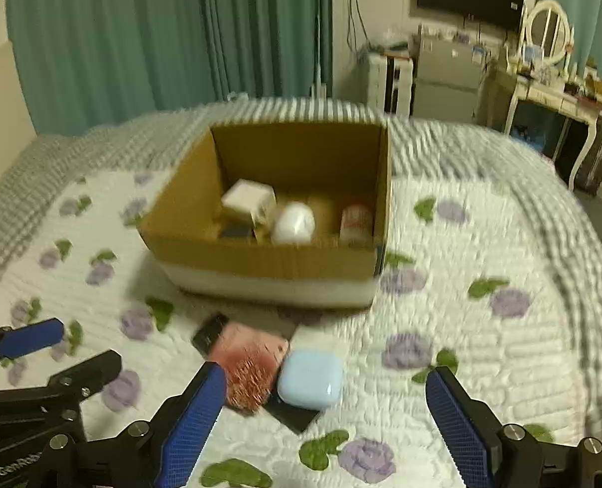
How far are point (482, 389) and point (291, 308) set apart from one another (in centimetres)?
20.0

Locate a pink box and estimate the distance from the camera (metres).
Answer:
(250, 364), 0.245 metres

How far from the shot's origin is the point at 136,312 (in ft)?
1.00

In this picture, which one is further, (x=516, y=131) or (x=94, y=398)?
(x=516, y=131)

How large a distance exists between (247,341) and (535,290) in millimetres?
292

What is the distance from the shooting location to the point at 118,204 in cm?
44.2

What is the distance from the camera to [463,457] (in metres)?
0.07

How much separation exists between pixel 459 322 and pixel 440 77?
1820 millimetres

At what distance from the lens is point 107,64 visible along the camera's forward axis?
107.3 cm

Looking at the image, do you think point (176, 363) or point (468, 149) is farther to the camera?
point (468, 149)

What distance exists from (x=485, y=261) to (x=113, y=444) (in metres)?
0.36

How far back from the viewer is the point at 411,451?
0.19m

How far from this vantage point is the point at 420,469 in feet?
0.56

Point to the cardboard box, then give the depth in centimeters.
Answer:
(273, 262), 24.6 centimeters

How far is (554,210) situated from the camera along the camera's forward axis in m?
0.31

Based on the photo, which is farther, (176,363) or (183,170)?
(183,170)

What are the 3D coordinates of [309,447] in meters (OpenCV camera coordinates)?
(0.004, 0.151, 0.194)

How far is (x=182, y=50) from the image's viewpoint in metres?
1.66

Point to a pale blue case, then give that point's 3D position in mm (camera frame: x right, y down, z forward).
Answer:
(311, 380), at (7, 103, 217)

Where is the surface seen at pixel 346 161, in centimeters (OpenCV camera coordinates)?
(5.5, -10.5, 37.6)
